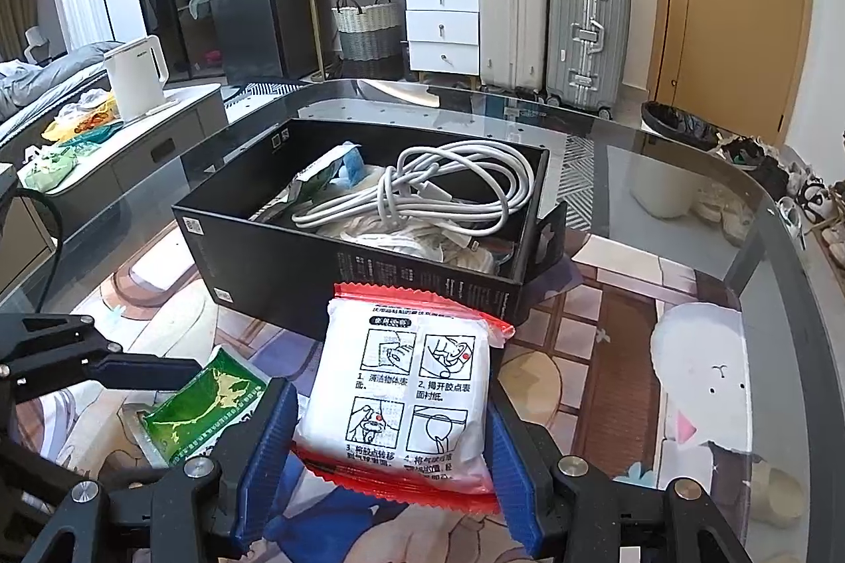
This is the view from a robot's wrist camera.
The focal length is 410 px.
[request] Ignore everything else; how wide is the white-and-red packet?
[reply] 4.8 centimeters
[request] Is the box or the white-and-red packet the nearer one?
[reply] the white-and-red packet
